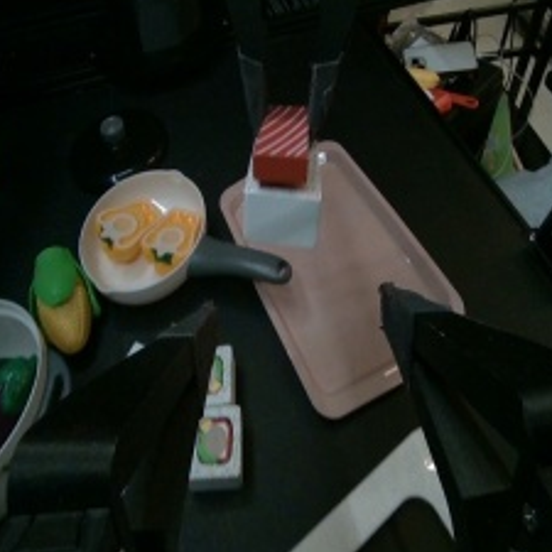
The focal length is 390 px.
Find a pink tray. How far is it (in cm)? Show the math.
Pixel: (327, 317)
Edges: (276, 327), (407, 228)
Span in the image = sqrt((407 - 276)^2 + (327 - 228)^2) = 164 px
Real span ≈ 15.4 cm
Distance from the camera = focal length * real span / span in the image = 390 * 15.4 / 164 = 36.6 cm
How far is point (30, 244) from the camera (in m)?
0.406
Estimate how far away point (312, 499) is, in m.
0.278
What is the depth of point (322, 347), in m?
0.335
